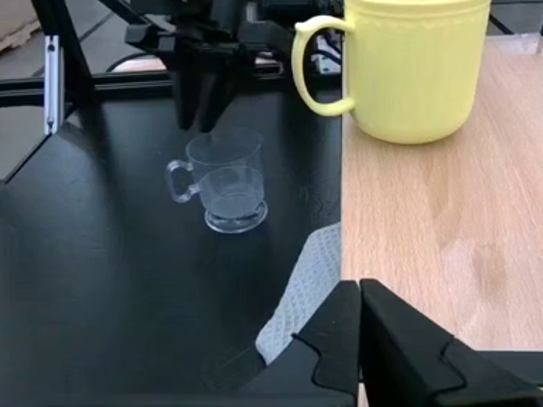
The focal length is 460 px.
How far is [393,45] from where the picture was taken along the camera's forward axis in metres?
0.247

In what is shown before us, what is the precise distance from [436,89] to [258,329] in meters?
0.223

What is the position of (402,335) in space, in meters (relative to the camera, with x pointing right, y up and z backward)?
(0.021, -0.022, -0.072)

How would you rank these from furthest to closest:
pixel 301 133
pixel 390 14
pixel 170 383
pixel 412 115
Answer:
pixel 301 133 > pixel 170 383 > pixel 412 115 > pixel 390 14

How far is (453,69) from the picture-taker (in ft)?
0.829

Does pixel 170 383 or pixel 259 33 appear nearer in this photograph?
pixel 170 383

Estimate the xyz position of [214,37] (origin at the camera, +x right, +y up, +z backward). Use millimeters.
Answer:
(-52, 154, -435)

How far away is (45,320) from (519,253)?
371 millimetres

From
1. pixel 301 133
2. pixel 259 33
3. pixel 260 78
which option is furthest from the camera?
pixel 260 78

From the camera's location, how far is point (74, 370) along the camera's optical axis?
0.352m

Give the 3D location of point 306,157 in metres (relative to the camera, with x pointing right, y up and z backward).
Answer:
(0.044, 0.056, -0.562)

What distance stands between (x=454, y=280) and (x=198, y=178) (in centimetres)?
30.2

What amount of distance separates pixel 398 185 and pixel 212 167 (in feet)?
0.712

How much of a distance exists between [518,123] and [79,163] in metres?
0.515

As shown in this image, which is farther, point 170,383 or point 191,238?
point 191,238

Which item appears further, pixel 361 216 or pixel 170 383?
pixel 170 383

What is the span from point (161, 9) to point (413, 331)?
39.8cm

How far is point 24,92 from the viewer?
776mm

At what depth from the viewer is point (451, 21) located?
23.4 centimetres

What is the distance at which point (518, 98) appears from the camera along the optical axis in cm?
33.5

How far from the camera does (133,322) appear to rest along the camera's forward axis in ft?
1.259

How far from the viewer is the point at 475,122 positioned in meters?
0.312

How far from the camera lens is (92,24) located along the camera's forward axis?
3.288 metres
